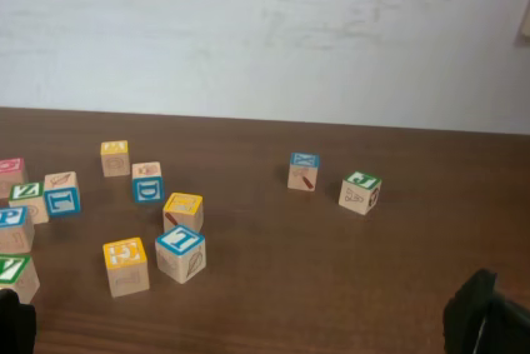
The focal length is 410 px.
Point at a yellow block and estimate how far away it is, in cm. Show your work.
Position in the image: (123, 253)
Edge pixels: (105, 257), (143, 249)
Size in pixels = √((143 - 105)² + (257 - 249)²) = 39 px
Physical size ≈ 2.9 cm
Distance from the camera = focal length × physical size / size in pixels = 410 × 2.9 / 39 = 30.5 cm
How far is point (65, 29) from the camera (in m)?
0.60
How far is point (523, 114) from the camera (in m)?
0.59
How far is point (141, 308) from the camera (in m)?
0.31
